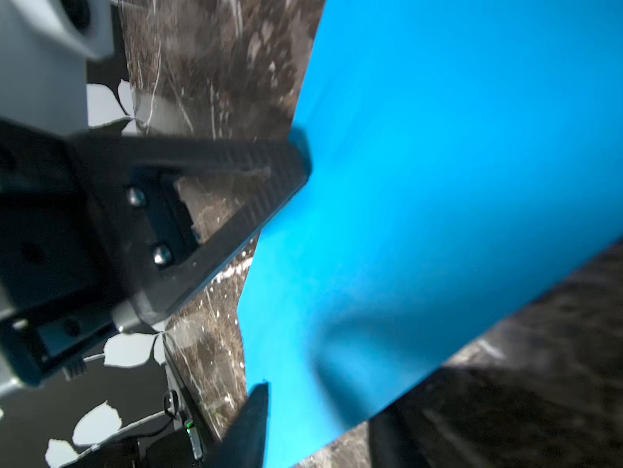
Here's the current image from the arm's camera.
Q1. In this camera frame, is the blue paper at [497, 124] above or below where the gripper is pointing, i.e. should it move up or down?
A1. Up.

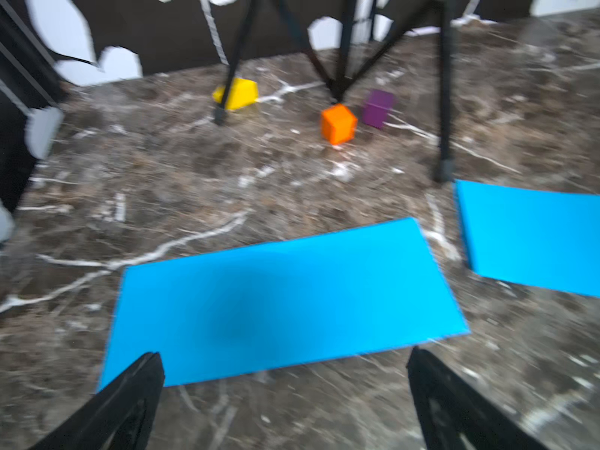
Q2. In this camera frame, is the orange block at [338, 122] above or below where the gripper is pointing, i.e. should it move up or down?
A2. Up.

